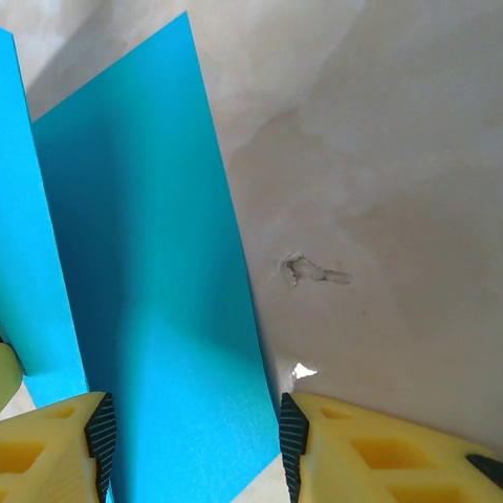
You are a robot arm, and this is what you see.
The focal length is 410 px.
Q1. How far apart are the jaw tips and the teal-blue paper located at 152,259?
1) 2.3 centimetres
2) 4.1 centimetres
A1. 2

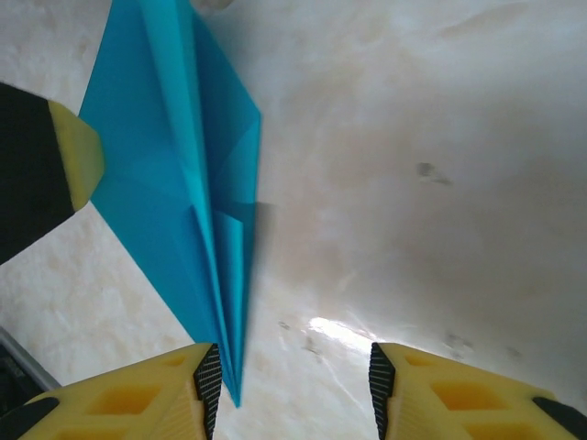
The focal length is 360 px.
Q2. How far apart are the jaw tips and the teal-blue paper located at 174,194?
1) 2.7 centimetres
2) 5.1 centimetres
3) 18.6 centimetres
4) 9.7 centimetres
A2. 4

